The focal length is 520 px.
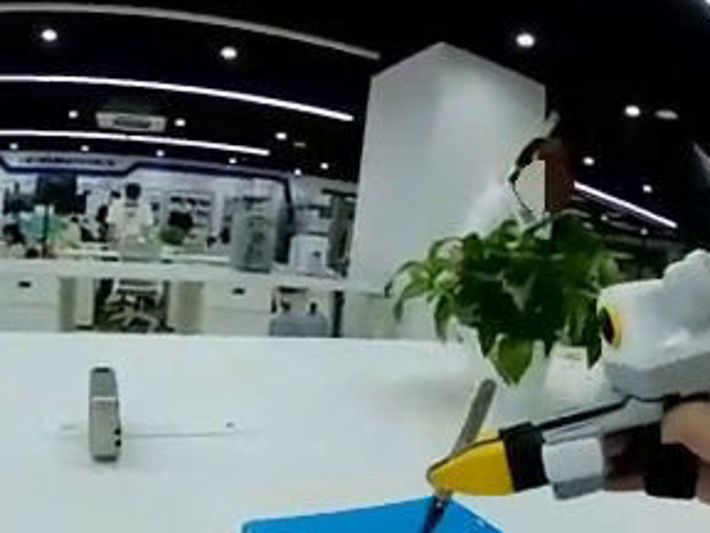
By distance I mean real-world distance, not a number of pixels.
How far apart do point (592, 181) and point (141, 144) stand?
4516 mm

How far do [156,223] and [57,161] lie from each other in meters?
1.359

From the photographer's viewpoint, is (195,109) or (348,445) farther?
(195,109)

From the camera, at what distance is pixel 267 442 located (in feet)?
1.827

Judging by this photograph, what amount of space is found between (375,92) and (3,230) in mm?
4021

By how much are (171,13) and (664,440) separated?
3881 mm

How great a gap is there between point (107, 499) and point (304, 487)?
186 mm

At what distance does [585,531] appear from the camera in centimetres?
40.9

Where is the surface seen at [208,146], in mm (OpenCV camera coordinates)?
(-1482, -1260, 5111)

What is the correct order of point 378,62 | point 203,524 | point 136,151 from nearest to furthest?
point 203,524 → point 378,62 → point 136,151

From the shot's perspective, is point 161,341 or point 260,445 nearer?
point 260,445

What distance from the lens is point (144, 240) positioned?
14.069 feet

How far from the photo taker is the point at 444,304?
2.685ft

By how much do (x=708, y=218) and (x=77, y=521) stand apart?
233.7 cm

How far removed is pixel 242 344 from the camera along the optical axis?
41.96 inches

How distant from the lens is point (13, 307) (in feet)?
6.862

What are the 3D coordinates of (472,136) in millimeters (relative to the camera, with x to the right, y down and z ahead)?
(722, -815, 3111)

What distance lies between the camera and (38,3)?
2.798 meters

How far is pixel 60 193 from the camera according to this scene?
4620 mm

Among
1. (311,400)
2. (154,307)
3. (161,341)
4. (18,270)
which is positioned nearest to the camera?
(311,400)

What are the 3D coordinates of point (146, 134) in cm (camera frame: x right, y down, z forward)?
(-211.2, -141.9, 495.3)

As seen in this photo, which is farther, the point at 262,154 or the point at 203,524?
the point at 262,154

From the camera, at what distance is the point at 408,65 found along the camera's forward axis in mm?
3369
